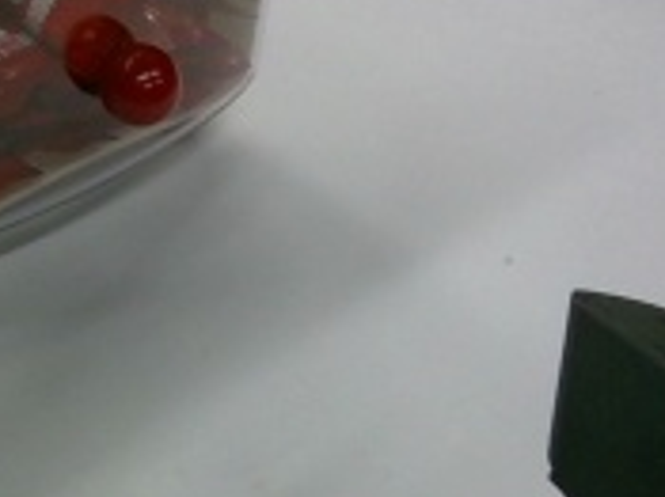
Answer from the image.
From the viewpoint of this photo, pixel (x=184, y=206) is 9.0 inches away.
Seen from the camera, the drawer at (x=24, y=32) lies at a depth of 6.1 inches.
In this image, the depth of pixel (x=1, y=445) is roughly 6.5 inches.
